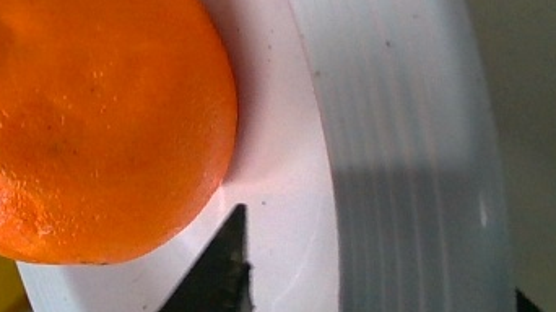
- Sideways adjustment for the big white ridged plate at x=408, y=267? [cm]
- Right by 1.0 cm.
